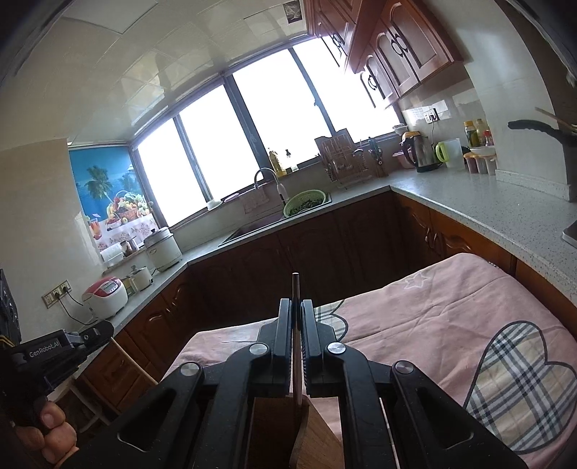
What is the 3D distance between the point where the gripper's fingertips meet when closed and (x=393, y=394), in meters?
0.08

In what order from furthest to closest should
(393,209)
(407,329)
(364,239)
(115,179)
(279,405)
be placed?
(115,179), (364,239), (393,209), (407,329), (279,405)

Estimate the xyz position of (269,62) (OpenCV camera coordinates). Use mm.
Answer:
(-222, -1721, 1535)

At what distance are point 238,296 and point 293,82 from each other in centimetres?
188.4

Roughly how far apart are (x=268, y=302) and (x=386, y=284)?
31.98 inches

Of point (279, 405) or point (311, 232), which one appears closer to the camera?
point (279, 405)

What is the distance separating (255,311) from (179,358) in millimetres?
1089

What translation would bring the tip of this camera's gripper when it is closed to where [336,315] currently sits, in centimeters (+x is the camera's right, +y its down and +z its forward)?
(8.9, 10.4, 31.0)

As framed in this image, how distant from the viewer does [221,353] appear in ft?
1.48

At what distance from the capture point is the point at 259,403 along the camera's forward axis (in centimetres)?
14.7

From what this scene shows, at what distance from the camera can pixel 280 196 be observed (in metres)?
1.67

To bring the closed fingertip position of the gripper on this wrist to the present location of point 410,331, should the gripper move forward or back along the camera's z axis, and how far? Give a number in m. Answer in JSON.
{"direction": "forward", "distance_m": 0.180}

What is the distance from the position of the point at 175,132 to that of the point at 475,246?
250.6 cm

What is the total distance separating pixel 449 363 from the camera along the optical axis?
216 mm

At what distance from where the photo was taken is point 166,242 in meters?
1.54

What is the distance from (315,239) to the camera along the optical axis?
1.31 metres

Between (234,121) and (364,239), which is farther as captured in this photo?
(234,121)

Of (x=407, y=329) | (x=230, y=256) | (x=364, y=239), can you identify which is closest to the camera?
(x=407, y=329)

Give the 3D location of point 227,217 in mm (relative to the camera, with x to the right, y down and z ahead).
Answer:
(-594, -272, 1929)

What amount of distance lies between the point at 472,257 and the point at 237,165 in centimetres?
198.3

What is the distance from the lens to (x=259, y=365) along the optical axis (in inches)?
2.79

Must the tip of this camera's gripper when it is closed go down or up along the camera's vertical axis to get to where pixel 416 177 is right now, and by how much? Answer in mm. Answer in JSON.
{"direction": "up", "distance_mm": 427}

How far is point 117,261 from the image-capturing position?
1369mm

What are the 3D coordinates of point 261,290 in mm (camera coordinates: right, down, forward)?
(-210, 292, 1482)

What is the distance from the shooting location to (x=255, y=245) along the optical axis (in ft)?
4.46

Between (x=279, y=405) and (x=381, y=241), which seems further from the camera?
(x=381, y=241)

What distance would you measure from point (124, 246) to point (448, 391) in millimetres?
2084
